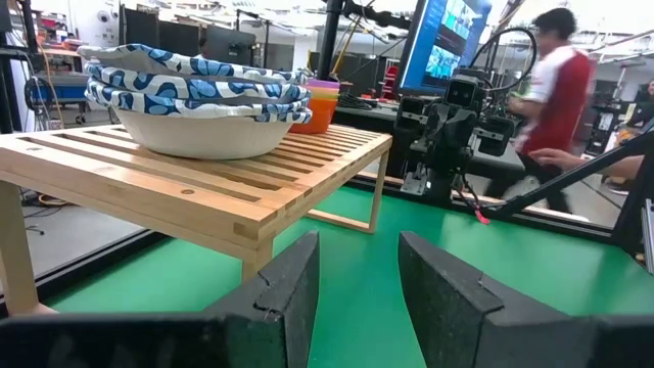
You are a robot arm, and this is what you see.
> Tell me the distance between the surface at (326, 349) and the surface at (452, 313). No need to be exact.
Approximately 28 centimeters.
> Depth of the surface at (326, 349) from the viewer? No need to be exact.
Approximately 32 centimeters.
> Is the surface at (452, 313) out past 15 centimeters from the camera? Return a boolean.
False
